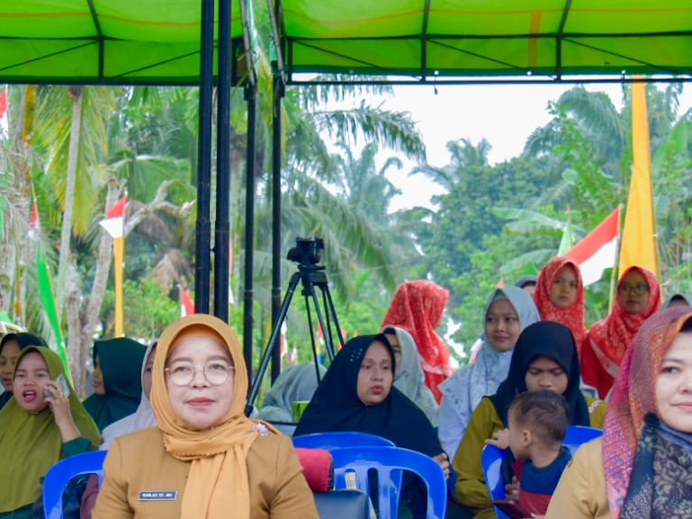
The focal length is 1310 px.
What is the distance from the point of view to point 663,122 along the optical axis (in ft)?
113

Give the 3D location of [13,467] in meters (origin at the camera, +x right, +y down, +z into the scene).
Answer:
(-1.25, 0.78, 4.81)

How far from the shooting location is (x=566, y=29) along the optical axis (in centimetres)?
848

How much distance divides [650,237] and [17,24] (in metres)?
11.0

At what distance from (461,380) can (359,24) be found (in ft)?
9.42

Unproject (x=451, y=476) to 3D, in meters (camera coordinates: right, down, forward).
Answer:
(0.39, 0.80, 4.82)

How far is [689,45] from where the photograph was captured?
8.57 metres

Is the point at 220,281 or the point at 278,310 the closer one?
the point at 220,281

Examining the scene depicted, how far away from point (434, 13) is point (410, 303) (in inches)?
71.3

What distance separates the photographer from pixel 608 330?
7460 millimetres

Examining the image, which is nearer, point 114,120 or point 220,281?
point 220,281

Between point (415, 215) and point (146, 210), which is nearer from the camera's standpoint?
point (146, 210)

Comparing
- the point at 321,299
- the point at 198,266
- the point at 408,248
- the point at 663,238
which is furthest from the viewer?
the point at 408,248

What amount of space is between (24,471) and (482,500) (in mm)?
1695

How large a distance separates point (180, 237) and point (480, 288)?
800cm

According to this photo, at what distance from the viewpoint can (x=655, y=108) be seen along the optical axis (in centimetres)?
3422

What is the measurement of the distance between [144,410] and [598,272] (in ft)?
41.0

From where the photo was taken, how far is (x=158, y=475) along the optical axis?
135 inches

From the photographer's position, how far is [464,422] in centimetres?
624

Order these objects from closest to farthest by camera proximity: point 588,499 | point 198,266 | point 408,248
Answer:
1. point 588,499
2. point 198,266
3. point 408,248

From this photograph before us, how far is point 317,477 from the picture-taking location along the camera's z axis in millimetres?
3710

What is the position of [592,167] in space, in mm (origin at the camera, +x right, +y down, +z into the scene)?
(3815, -1414, 20811)

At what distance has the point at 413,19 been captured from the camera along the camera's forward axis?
8349 millimetres
